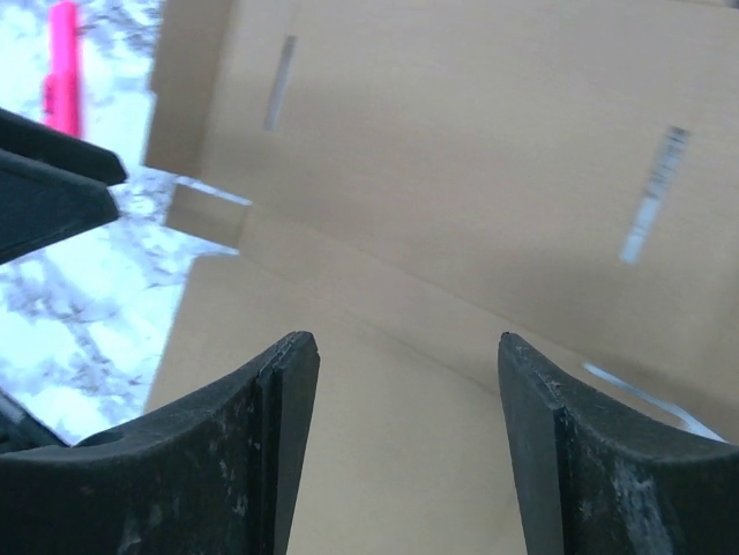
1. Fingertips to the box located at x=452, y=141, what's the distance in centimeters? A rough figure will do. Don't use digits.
eleven centimetres
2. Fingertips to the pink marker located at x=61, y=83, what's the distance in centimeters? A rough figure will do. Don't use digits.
thirty-eight centimetres
